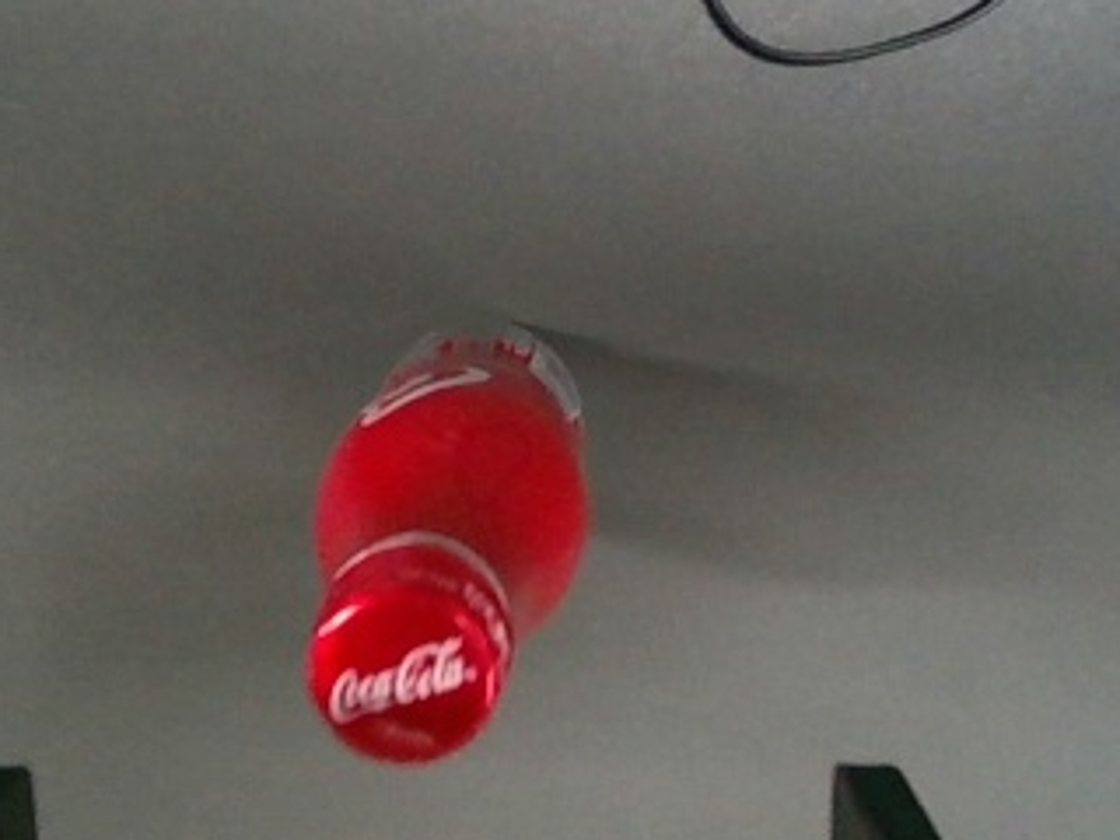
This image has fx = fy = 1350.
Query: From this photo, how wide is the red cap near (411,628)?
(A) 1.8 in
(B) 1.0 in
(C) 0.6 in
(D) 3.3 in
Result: (B)
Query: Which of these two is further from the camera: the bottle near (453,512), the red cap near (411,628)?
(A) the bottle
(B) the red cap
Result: (A)
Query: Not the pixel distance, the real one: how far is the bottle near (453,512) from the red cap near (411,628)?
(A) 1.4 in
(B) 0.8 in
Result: (A)
